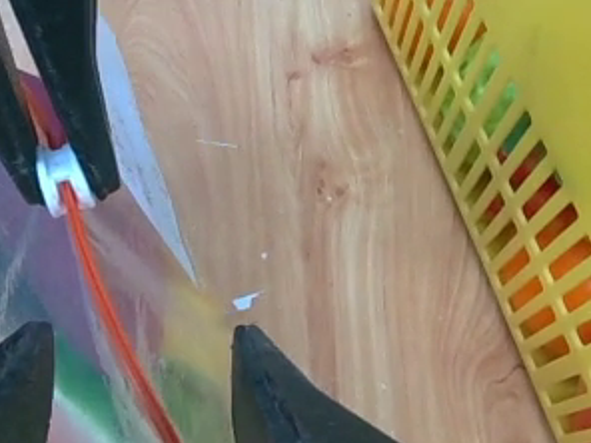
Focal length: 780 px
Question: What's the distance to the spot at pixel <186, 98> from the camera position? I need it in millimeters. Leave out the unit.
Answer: 446

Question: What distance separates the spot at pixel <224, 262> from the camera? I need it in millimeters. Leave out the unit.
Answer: 409

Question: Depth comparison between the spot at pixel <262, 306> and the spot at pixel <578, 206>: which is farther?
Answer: spot at pixel <262, 306>

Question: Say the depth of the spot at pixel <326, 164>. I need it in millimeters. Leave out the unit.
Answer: 446

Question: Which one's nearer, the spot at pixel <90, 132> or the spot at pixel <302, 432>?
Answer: spot at pixel <302, 432>

